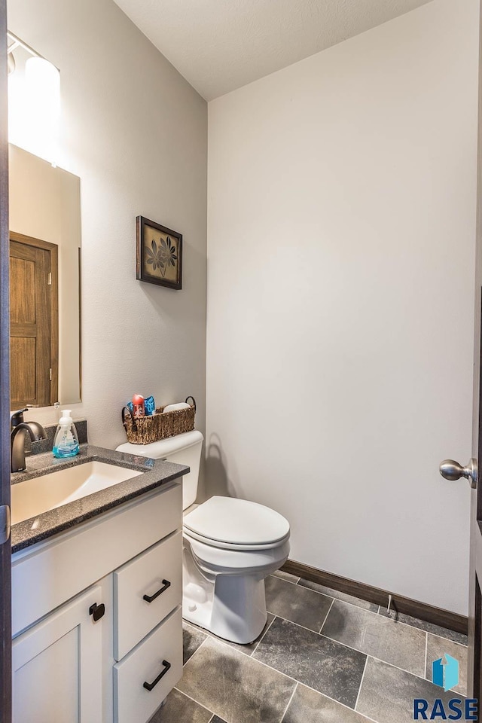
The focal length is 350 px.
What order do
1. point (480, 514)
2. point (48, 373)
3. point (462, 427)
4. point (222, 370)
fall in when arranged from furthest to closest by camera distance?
point (222, 370) > point (462, 427) > point (48, 373) > point (480, 514)

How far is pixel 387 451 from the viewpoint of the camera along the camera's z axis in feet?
5.43

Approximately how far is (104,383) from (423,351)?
1.42 m

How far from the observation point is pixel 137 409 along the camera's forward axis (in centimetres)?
156

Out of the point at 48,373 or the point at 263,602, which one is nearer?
the point at 48,373

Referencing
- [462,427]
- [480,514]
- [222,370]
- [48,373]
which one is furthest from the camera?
[222,370]

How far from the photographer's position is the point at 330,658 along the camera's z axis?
1.38 metres

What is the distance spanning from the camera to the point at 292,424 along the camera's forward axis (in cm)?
190

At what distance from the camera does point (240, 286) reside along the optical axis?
2047mm

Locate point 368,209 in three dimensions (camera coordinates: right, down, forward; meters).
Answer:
(0.61, -0.73, 1.67)

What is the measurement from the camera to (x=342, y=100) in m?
1.72

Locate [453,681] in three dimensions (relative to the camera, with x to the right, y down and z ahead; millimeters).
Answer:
(798, 1199, 1305)

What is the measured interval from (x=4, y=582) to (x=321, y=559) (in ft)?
5.57

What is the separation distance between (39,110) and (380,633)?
7.93ft

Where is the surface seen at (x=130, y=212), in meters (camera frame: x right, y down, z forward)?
(-0.51, -0.69, 1.60)

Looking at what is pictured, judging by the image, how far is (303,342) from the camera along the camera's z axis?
1.85 metres

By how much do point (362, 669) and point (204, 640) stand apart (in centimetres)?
63

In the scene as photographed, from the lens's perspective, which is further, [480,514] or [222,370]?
[222,370]

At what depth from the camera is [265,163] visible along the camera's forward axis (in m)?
1.94

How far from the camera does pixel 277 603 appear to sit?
168cm

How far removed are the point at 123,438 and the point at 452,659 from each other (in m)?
1.62

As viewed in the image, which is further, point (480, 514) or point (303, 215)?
point (303, 215)

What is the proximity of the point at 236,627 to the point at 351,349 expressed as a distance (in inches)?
52.4
